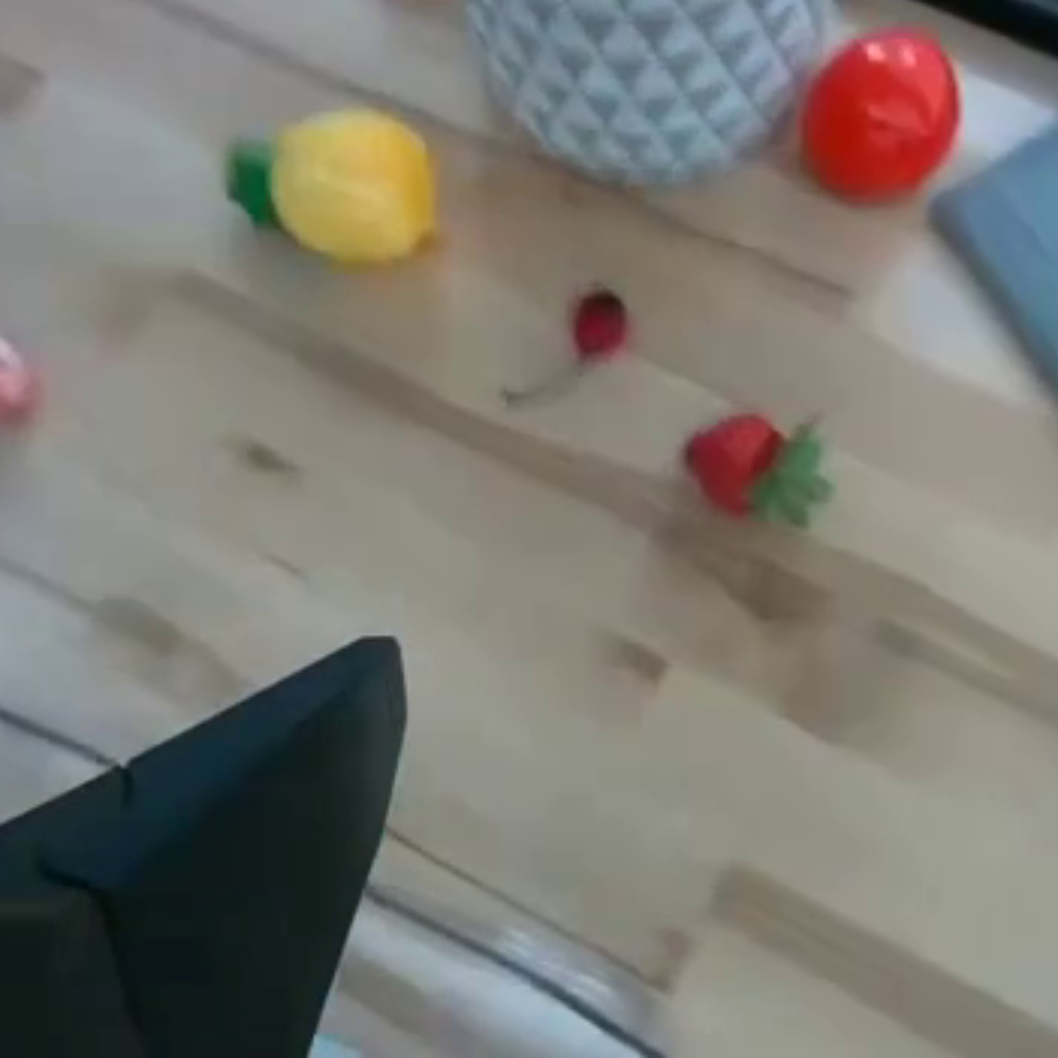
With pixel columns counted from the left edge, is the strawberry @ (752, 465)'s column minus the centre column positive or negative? positive
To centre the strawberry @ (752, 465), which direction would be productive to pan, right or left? right
